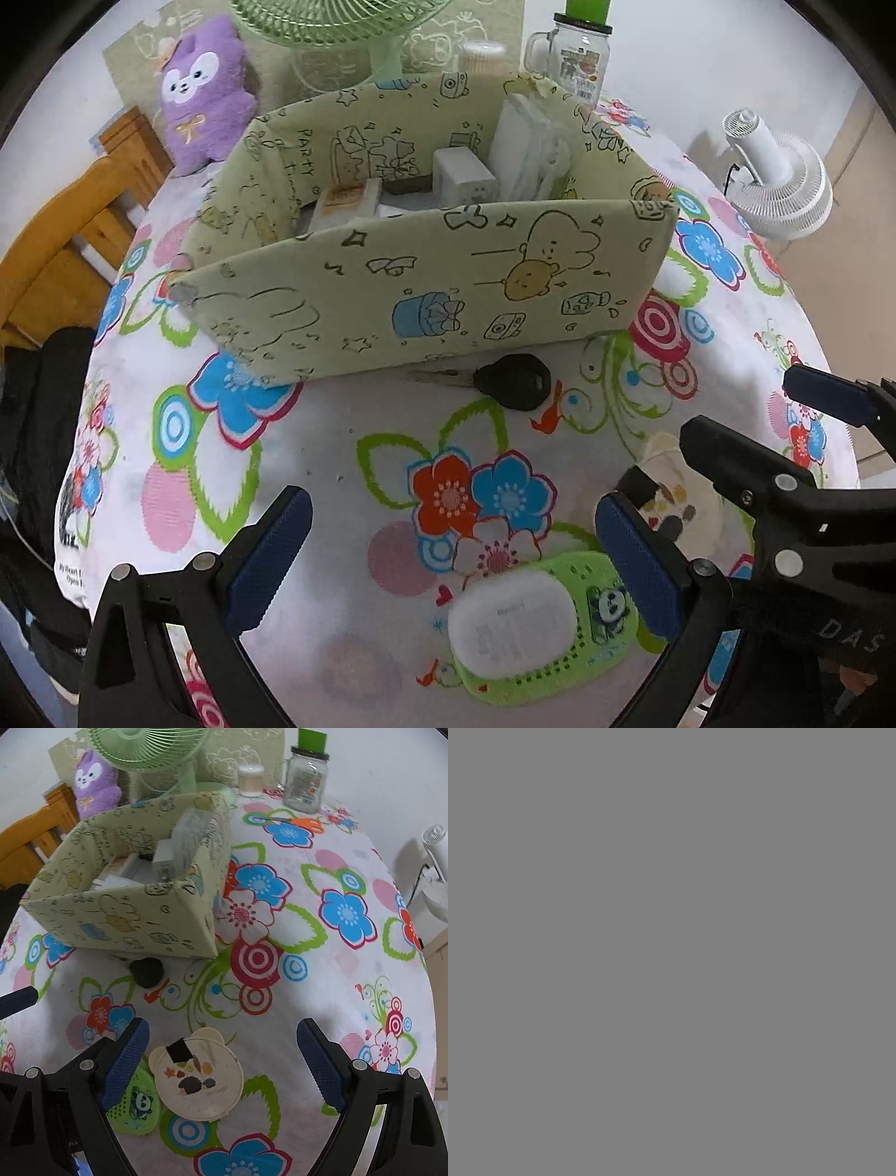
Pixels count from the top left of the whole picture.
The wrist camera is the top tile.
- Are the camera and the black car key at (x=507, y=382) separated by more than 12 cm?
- yep
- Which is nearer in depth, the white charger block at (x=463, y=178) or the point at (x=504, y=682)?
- the point at (x=504, y=682)
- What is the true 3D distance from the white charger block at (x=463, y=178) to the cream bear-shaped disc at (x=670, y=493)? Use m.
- 0.207 m
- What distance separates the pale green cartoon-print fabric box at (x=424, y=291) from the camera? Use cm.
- 12.0 cm
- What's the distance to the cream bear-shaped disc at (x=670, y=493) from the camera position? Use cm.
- 14.6 cm
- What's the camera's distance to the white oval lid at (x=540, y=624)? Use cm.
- 11.2 cm
